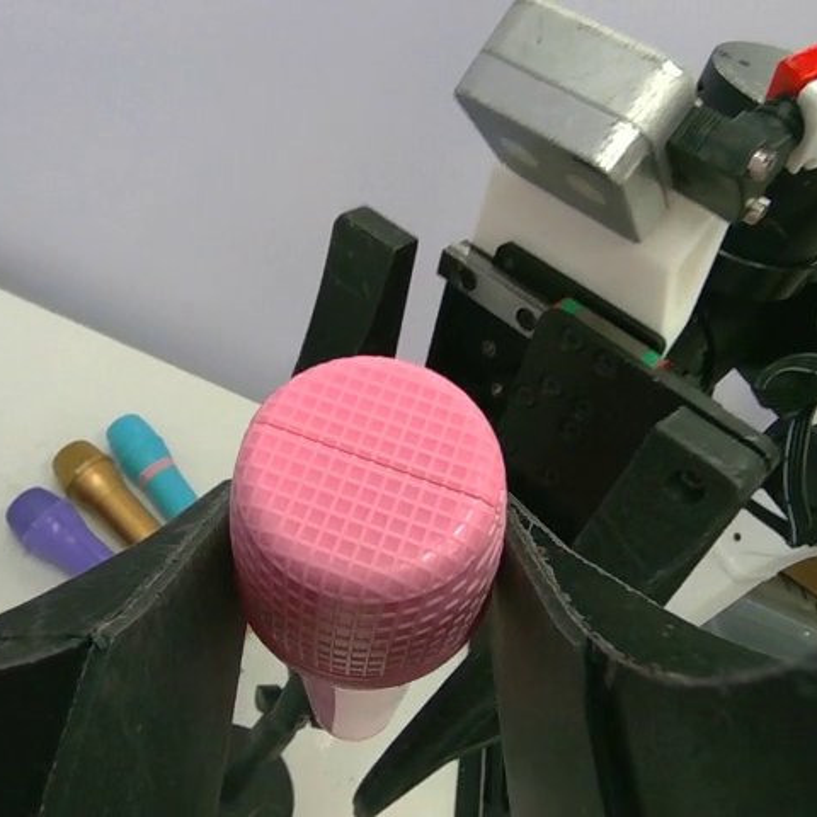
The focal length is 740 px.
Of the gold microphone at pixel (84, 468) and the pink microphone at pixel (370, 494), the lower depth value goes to the pink microphone.
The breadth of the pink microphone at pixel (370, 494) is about 0.050 m.
